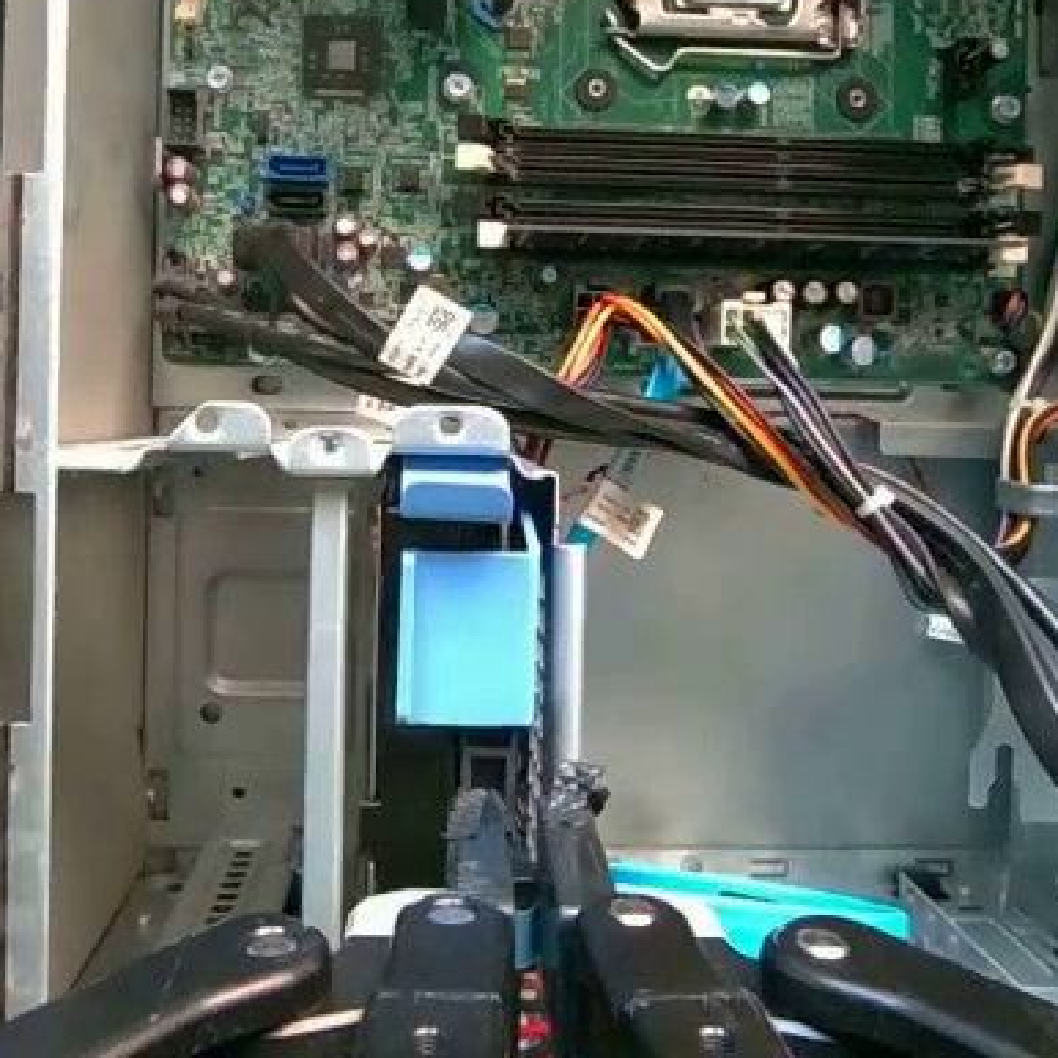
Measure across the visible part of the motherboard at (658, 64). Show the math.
True span: about 24.3 cm
Edges: (168, 64), (1026, 64)
Span in pixels = 1026 - 168 = 858 px
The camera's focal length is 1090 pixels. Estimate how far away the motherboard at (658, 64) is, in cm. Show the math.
Distance = focal length * true span / span in pixels = 1090 * 24.3 / 858 = 30.9 cm
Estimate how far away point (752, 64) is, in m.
0.30
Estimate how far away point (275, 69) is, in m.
0.30
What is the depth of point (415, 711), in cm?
16.1
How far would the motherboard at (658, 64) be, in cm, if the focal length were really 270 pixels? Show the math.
Distance = focal length * true span / span in pixels = 270 * 24.3 / 858 = 7.6 cm
